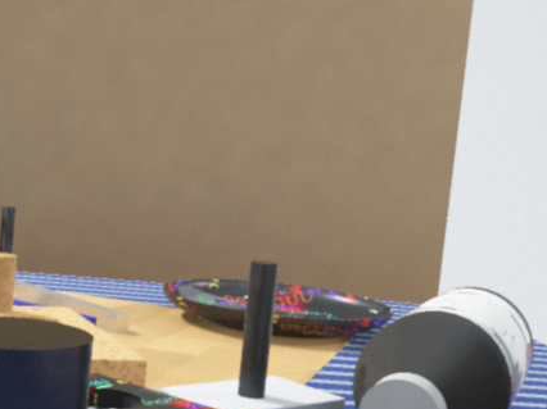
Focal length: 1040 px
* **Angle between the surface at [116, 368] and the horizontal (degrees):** 90
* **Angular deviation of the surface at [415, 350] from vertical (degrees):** 63
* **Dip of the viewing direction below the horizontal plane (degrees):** 3
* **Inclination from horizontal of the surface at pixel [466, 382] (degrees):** 62
